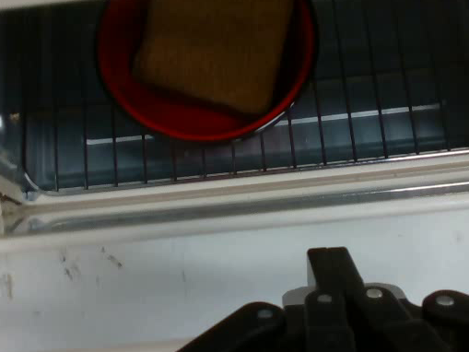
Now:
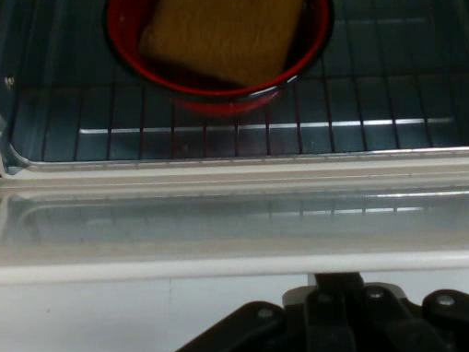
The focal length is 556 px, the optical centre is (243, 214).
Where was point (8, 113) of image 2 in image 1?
[19, 144]
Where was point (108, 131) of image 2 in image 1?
[112, 140]
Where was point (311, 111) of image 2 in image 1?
[302, 112]
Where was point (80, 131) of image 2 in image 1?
[87, 142]
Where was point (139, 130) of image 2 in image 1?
[141, 137]
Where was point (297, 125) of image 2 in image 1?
[289, 124]
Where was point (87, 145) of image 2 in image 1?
[95, 156]
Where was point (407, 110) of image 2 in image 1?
[395, 102]
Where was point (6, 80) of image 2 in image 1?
[12, 117]
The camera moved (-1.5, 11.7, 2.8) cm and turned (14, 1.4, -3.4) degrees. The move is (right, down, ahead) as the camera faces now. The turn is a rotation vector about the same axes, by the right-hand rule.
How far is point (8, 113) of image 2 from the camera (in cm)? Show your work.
In image 1: (19, 144)
Lens distortion: small
Corrected for the turn = (19, 144) rotated by (-14, -1.4, 3.4) degrees = (4, 267)
Disparity in y = 267 - 113 = 154 px
Pixels from centre = 267 - 214 = 53 px
Depth = (focal length * move down - pixels from centre * move ahead) / disparity = (556 * 11.7 - 53 * 2.8) / 154 = (6505.2 - 148.4) / 154 = 6356.8 / 154 = 41.3 cm
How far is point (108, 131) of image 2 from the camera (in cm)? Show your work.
In image 1: (112, 140)
Lens distortion: small
Corrected for the turn = (112, 140) rotated by (-14, -1.4, 3.4) degrees = (99, 268)
Disparity in y = 268 - 131 = 137 px
Pixels from centre = 268 - 214 = 54 px
Depth = (focal length * move down - pixels from centre * move ahead) / disparity = (556 * 11.7 - 54 * 2.8) / 137 = (6505.2 - 151.2) / 137 = 6354 / 137 = 46.4 cm
